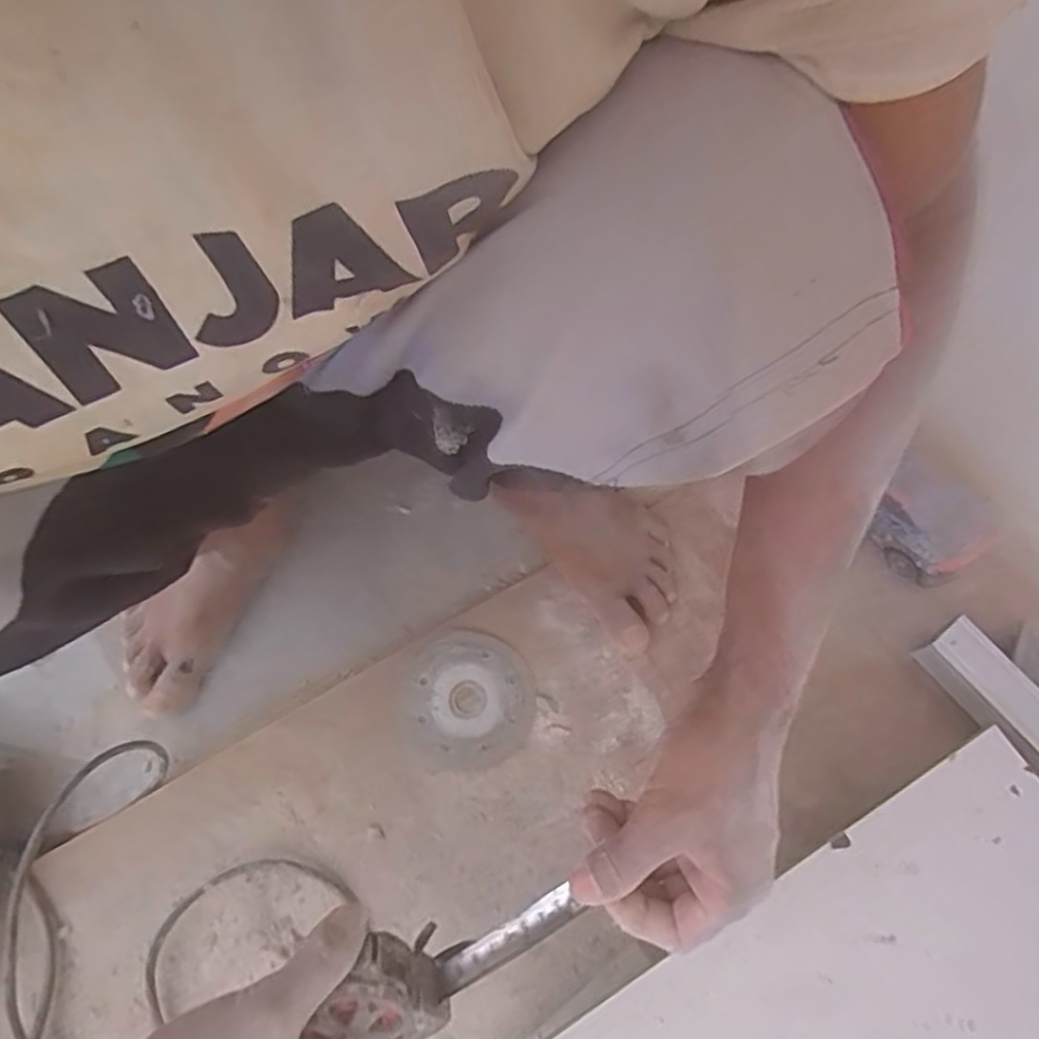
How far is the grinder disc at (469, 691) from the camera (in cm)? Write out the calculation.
Edge pixels: (469, 630), (469, 771)
Physical size ≈ 11.0 cm
Apparent size = 771 - 630 = 141 px
Focal length ≈ 730 px
Depth = focal length * physical size / apparent size = 730 * 11.0 / 141 = 57.0 cm
